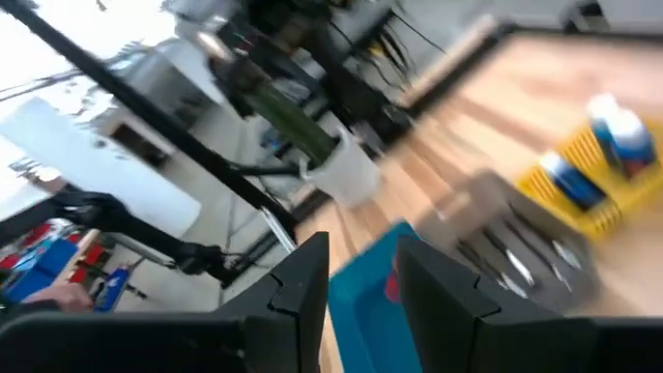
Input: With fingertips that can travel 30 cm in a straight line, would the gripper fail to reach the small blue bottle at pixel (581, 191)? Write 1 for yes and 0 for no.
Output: 1
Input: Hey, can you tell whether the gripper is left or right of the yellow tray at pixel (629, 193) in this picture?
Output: left
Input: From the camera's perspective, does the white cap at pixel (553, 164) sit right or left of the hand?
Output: right
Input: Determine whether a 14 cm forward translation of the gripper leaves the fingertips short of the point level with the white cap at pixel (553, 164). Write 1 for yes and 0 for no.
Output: 1
